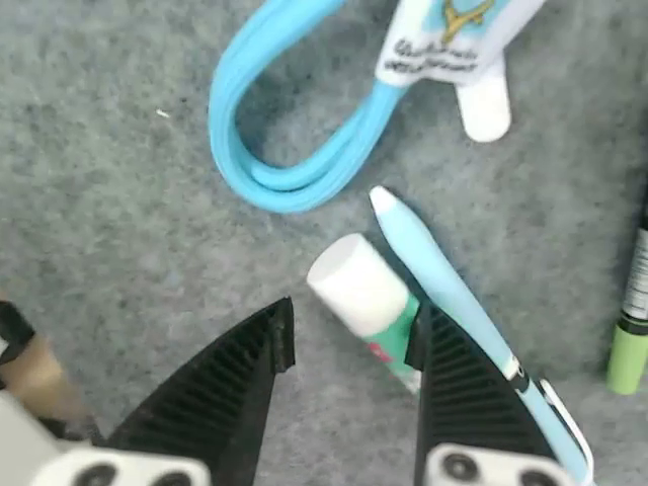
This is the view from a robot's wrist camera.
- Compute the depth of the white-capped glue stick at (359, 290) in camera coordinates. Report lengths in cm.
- The camera is 12.7 cm from the white-capped glue stick at (359, 290).
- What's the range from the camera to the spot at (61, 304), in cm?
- 14.4 cm from the camera.
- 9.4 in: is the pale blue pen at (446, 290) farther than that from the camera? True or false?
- false
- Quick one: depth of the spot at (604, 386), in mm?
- About 162 mm from the camera.
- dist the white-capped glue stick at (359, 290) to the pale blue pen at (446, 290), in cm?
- ~2.7 cm
